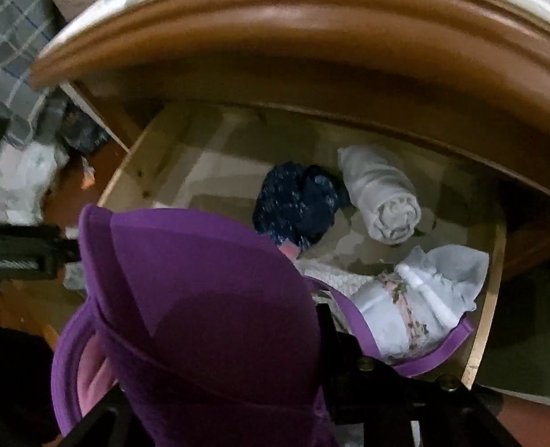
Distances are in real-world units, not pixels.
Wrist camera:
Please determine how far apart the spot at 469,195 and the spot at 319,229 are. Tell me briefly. I get 0.167 meters.
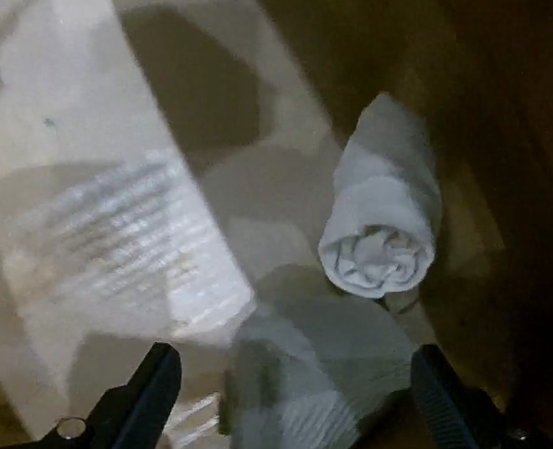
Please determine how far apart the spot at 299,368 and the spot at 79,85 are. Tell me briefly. I get 0.178 meters.
